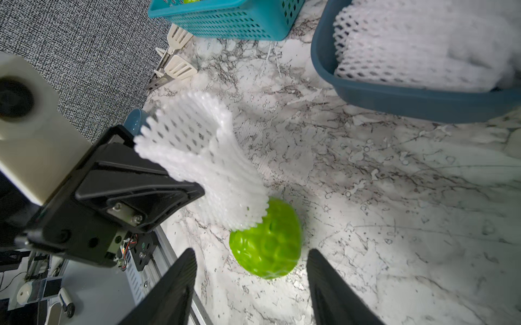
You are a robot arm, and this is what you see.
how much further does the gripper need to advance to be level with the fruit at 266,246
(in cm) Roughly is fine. about 5 cm
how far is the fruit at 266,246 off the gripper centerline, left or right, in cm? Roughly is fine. right: 1 cm
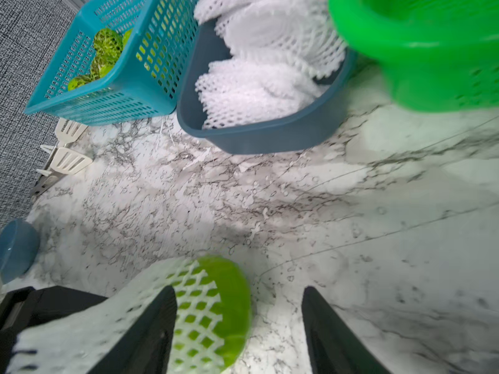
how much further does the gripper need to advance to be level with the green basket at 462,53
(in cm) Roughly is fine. about 4 cm
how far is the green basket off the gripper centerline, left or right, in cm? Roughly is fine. right: 9 cm
